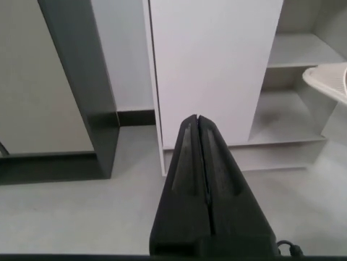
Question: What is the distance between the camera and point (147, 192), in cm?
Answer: Approx. 80.3 cm.

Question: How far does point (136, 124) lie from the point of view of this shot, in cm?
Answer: Approx. 104.3 cm.

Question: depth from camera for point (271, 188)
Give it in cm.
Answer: Approx. 80.5 cm.

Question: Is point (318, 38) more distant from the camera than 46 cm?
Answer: Yes.

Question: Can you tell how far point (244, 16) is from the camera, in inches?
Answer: Approx. 19.1 in.

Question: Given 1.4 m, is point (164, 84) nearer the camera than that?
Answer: Yes.

